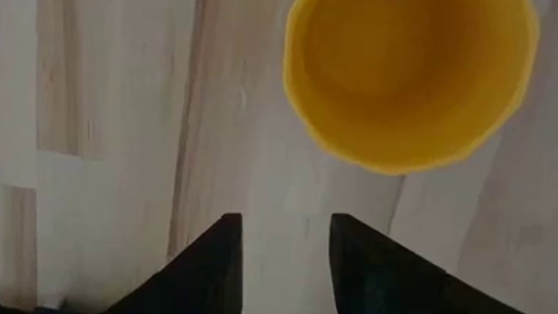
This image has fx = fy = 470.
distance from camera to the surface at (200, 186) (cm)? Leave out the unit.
29.7
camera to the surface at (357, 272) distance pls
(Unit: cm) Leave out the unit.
8.7
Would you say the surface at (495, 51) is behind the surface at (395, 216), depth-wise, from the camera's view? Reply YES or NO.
NO.
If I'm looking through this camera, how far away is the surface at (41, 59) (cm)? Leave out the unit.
27.5
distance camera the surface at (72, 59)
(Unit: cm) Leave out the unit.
27.4
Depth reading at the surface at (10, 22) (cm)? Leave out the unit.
26.8
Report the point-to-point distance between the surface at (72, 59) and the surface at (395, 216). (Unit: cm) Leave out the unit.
21.8
